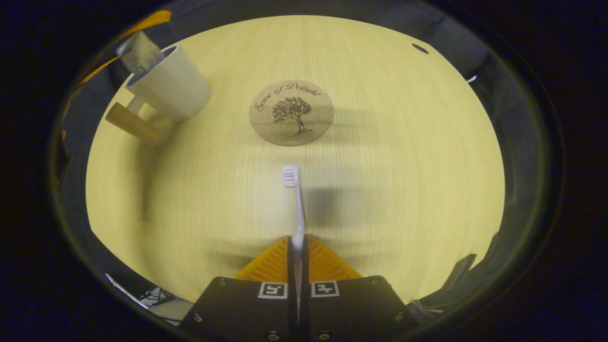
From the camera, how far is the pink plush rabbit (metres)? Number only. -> no pink plush rabbit visible
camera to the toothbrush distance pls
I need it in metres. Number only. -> 0.125
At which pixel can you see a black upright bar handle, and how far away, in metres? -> not in this picture
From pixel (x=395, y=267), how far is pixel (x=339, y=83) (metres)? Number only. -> 0.228
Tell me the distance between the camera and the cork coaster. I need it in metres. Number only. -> 0.145
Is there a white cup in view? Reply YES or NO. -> YES
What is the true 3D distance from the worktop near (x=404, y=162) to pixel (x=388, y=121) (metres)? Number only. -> 0.052
